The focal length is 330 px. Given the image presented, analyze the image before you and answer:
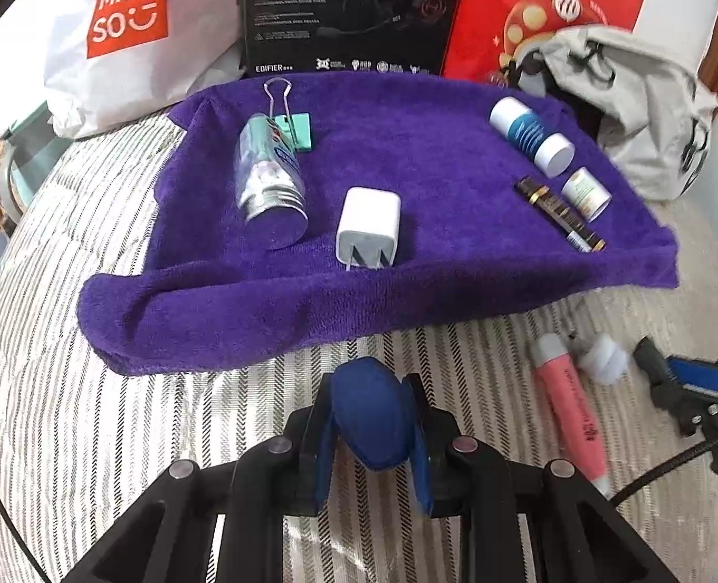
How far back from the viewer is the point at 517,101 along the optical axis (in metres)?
0.230

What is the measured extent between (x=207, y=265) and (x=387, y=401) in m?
0.098

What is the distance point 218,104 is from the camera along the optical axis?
0.651ft

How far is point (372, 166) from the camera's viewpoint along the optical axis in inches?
8.00

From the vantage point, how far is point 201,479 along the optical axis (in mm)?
66

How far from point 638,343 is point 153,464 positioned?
277 mm

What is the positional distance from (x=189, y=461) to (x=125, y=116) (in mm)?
342

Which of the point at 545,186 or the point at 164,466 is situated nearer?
the point at 164,466

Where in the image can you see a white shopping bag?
(127, 25)

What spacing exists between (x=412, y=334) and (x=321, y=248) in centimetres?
6.3

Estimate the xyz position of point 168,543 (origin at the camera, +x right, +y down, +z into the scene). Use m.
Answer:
(-0.039, 0.049, 0.041)

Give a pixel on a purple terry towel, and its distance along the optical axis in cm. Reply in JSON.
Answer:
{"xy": [428, 156], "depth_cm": 21.7}

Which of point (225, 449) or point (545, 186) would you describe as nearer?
point (225, 449)

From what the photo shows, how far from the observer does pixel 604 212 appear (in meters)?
0.210

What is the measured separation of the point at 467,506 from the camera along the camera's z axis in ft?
0.191

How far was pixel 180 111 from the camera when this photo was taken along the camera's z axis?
194 mm

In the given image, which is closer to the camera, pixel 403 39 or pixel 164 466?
pixel 164 466

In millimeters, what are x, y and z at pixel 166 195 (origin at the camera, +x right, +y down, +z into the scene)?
(-97, -49, 137)

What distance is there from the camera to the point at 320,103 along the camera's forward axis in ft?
0.761
